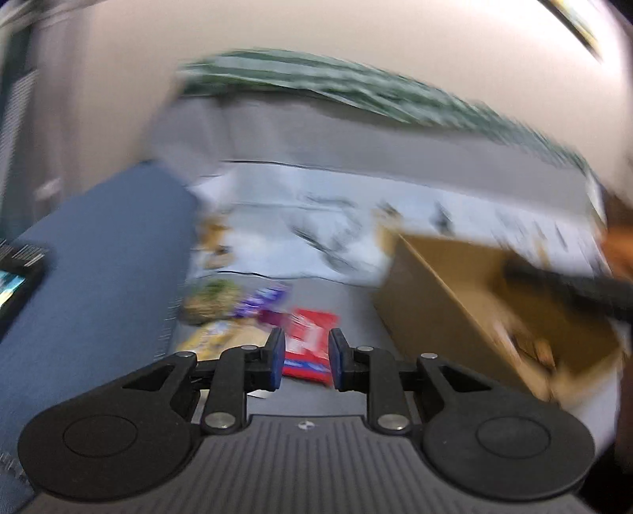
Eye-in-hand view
From where this photo was taken, how far away is pixel (192, 42)?
1) 38.0 cm 2) 59.1 cm 3) 92.0 cm 4) 143.0 cm
2
Compute the depth of pixel (374, 359) in camera coordinates.
1) 4.7 cm 2) 9.5 cm
2
Of pixel (204, 240) and pixel (353, 250), which lies nearer to the camera?
1) pixel (353, 250) 2) pixel (204, 240)
2
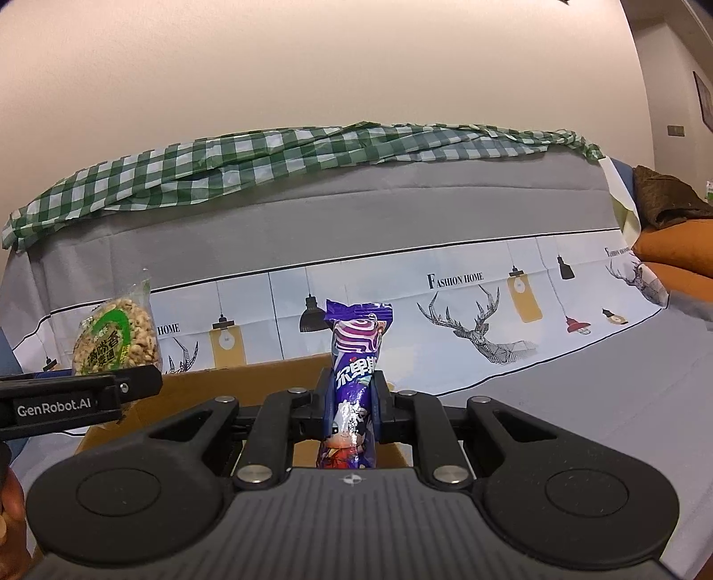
From where this photo was taken, how far away is pixel (284, 103)?
1) 66.9 cm 2) 109.0 cm
1
Compute the depth of pixel (588, 334) in camera coordinates.
1) 16.0 cm 2) 58.5 cm 3) 38.0 cm 4) 24.7 cm
2
Of pixel (395, 78) and pixel (150, 193), which lies nearer to the camera?
1) pixel (395, 78) 2) pixel (150, 193)
2
